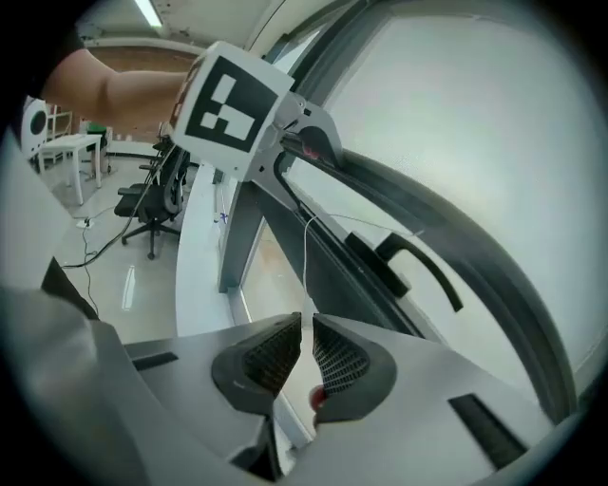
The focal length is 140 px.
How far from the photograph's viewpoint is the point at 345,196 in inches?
10.65

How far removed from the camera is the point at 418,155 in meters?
0.167

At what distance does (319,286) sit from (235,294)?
0.694m

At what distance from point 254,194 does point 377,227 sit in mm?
399

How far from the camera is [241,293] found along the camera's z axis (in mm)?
744

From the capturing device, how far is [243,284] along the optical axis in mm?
760

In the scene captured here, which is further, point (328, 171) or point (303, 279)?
point (303, 279)

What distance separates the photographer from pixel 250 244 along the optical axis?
0.613 m

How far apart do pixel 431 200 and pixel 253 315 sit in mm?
800

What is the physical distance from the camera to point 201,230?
3.300 ft

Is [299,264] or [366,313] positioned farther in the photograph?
[299,264]

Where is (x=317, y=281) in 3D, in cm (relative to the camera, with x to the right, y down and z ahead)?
(1.7, 5.9, 22.0)

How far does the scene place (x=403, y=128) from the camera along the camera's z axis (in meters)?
0.178

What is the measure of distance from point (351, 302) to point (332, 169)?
18.9cm

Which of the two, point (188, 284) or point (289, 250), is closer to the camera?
point (289, 250)

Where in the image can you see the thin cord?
(305,241)

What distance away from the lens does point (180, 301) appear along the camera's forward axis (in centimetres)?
59.0

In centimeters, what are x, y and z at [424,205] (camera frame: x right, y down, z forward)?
(11.0, -3.6, 11.0)
